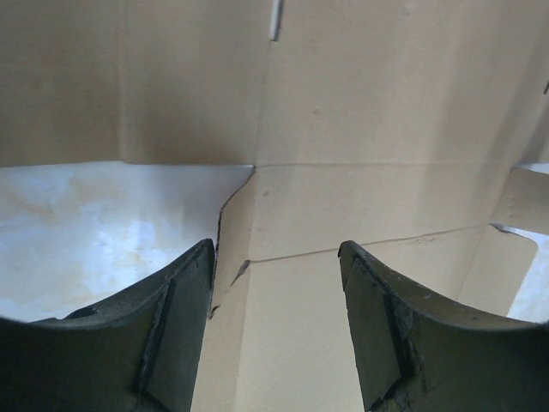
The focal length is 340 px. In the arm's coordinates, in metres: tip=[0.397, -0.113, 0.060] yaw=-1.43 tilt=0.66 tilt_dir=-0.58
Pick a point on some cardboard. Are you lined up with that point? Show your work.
Cardboard: pixel (359, 128)
Where the gripper would land if lowered vertically: (244, 213)
Offset right in the picture ≈ 0.075 m
Offset up in the picture ≈ 0.041 m
Picture right, in the arm's axes = (cos(yaw), sin(yaw)) = (cos(-1.43), sin(-1.43)) = (0.140, -0.990)
Picture up, in the arm's axes = (-sin(yaw), cos(yaw)) = (0.990, 0.140)
Move = offset right × picture right + offset up × picture up = 0.075 × (0.140, -0.990) + 0.041 × (0.990, 0.140) = (0.051, -0.069) m
New position = tip + move = (0.397, -0.113) + (0.051, -0.069) = (0.448, -0.182) m
Length of the move = √(0.051² + (-0.069)²) = 0.086 m
Lined up (within 0.02 m)? 0.086 ≥ 0.02, so no
